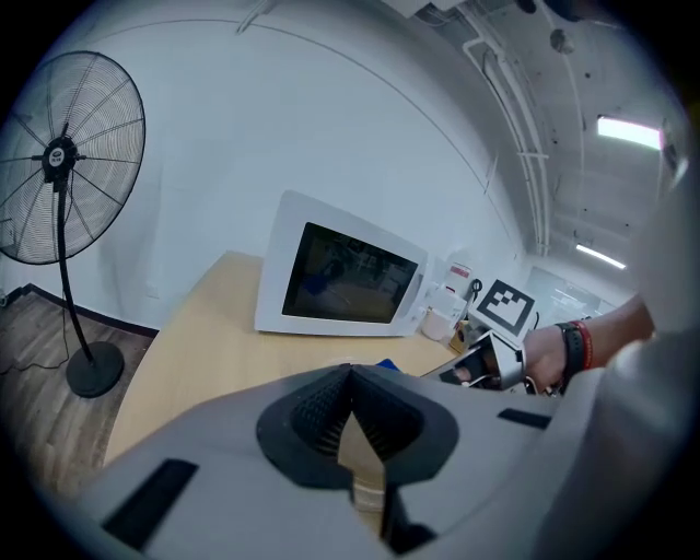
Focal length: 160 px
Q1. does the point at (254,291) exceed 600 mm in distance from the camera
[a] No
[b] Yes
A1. [a] No

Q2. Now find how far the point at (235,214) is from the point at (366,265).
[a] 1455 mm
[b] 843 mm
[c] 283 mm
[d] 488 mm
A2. [b] 843 mm

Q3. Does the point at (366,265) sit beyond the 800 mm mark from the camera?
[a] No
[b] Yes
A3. [a] No

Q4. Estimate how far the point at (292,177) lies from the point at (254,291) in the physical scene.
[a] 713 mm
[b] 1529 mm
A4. [a] 713 mm

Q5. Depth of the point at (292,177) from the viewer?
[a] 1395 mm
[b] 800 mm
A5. [b] 800 mm

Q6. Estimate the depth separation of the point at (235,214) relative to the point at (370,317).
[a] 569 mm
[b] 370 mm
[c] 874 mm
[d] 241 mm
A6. [b] 370 mm

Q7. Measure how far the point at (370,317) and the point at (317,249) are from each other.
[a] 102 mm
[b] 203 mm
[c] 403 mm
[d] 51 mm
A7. [b] 203 mm

